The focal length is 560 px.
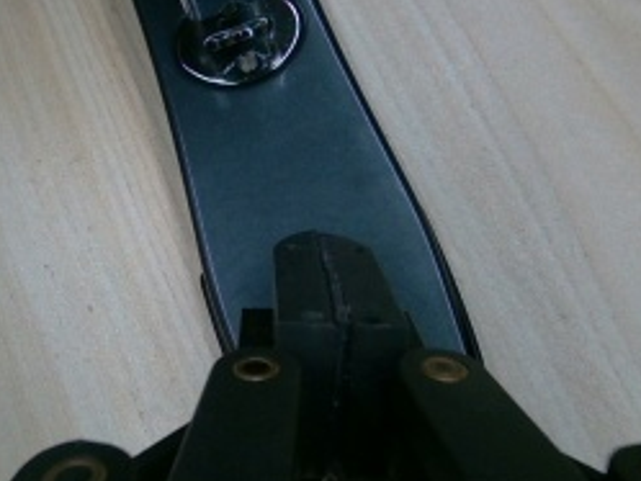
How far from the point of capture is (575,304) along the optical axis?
0.129 metres

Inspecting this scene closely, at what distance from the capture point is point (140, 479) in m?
0.055

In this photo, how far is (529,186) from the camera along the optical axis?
0.439ft

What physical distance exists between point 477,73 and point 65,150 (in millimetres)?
102

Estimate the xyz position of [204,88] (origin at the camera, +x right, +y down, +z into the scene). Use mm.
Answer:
(-26, -34, 122)

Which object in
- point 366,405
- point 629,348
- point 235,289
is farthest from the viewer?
point 629,348

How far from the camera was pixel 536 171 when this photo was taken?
0.134 meters

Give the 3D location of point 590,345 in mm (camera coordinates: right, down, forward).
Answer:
(59, 23, 128)

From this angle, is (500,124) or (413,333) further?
(500,124)

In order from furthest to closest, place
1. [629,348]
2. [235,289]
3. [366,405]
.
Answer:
[629,348] → [235,289] → [366,405]

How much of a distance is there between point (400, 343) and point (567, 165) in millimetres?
81

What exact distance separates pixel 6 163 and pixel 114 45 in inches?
1.59

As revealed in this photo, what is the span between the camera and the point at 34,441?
4.79 inches

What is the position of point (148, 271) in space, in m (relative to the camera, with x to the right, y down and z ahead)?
(-0.041, 0.007, 0.129)

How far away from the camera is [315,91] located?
0.119 metres

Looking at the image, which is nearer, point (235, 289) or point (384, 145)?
point (235, 289)

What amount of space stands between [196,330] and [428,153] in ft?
0.224

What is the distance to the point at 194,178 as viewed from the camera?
0.124 metres

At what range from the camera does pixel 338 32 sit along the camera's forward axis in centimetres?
14.0

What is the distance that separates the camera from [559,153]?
0.444ft

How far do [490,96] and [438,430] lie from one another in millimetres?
99

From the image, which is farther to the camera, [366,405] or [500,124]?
[500,124]

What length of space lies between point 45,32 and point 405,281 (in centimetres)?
11.1
